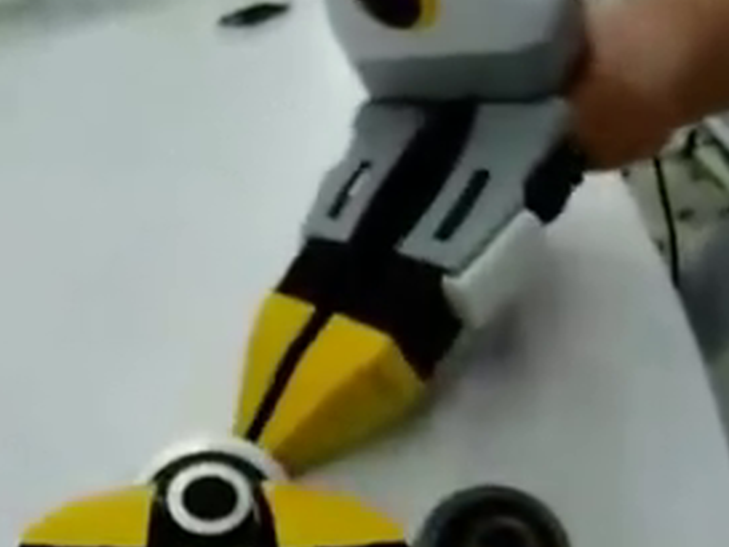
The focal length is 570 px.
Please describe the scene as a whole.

A grey, black and yellow object with a pointed yellow end lies at a slant across a white surface, and part of a hand or arm is visible at the upper right. At the bottom edge are a yellow and black piece bearing a white ring and, to its right, a dark round object. A small dark item lies near the top left, and some clutter appears beyond the surface at the right.

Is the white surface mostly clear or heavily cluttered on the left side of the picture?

Mostly clear.

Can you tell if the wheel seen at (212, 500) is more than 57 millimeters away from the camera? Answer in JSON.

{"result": true}

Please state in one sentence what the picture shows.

The picture shows a grey, black and yellow toy-like object with a tapered tip, resting on a white surface, with a hand partly visible at the upper right.

